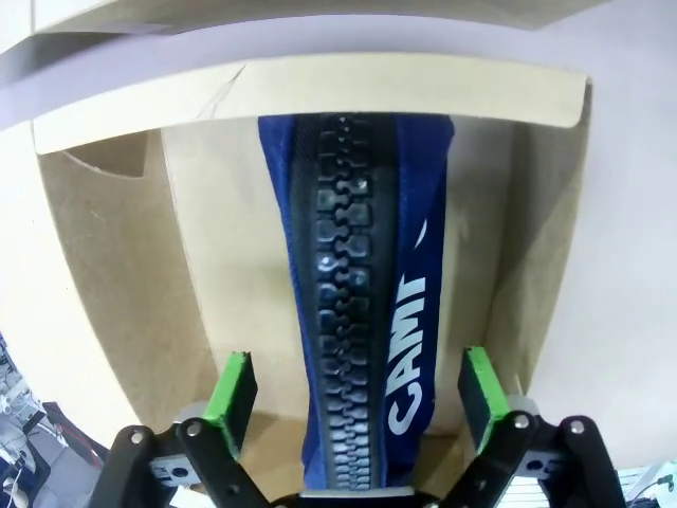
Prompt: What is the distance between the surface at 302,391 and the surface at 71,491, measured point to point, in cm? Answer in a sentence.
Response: The direct distance between the surface at 302,391 and the surface at 71,491 works out to 370.8cm.

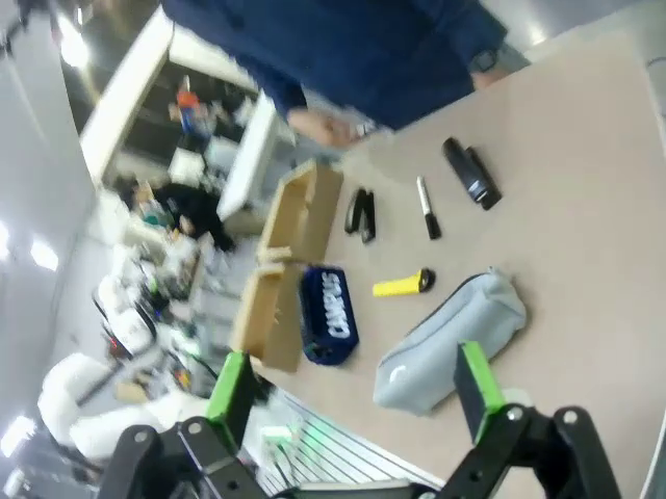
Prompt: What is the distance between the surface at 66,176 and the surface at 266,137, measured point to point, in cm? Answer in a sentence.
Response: The direct distance between the surface at 66,176 and the surface at 266,137 works out to 333.3cm.

